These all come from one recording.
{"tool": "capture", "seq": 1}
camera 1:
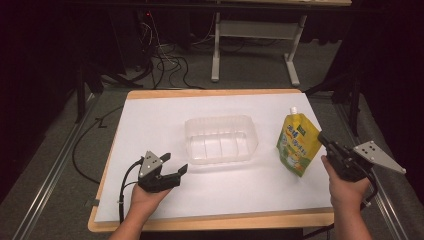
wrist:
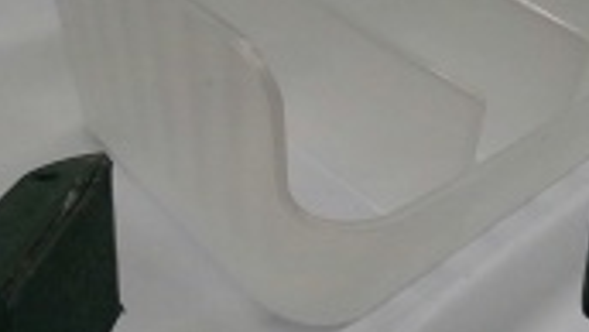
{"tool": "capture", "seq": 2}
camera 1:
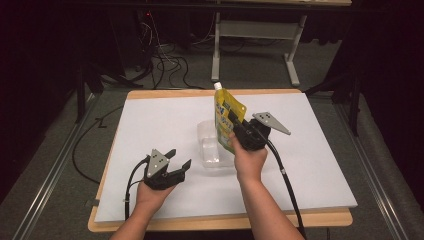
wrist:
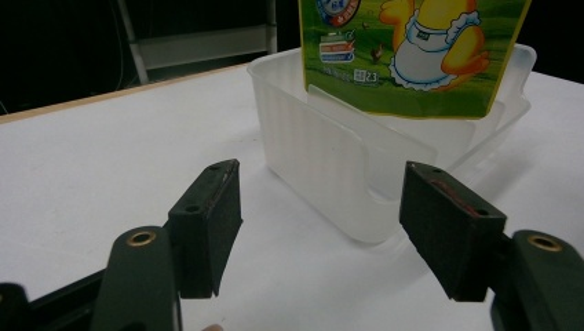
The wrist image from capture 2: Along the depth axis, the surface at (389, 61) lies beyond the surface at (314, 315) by 0.05 m.
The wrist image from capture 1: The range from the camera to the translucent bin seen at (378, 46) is 0.21 m.
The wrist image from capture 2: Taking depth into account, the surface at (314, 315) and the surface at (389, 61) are 0.18 m apart.
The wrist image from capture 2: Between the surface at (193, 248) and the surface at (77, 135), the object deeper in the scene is the surface at (77, 135).
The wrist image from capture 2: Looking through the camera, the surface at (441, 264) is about 0.08 m away.
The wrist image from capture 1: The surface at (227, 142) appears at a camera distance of 0.18 m.
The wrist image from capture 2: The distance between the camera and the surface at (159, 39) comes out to 1.54 m.
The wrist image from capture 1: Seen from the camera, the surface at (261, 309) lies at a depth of 0.21 m.
